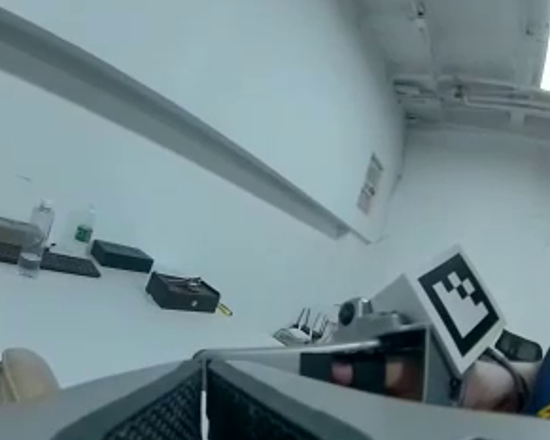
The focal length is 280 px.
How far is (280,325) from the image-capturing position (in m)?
2.501

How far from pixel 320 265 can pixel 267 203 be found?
110.6 cm

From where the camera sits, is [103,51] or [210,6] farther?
[210,6]

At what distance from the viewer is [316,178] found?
202.2cm

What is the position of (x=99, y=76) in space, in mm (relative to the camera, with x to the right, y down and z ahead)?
(-654, -573, 893)

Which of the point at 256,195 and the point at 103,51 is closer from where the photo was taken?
the point at 103,51

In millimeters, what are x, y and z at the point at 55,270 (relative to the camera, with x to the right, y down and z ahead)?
(-673, 164, 708)

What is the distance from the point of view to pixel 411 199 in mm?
3306

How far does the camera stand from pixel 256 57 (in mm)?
1326

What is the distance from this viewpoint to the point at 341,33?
1899 mm

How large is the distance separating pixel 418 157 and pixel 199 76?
304.6 cm

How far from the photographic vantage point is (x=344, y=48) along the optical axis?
1.967 metres

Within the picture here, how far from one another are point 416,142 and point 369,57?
1475 millimetres

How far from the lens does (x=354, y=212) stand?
106.56 inches

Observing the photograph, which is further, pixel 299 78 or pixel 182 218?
pixel 299 78

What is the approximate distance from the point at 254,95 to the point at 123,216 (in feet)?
2.857

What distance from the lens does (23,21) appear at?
1.800 ft

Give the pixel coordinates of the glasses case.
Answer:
(21, 378)
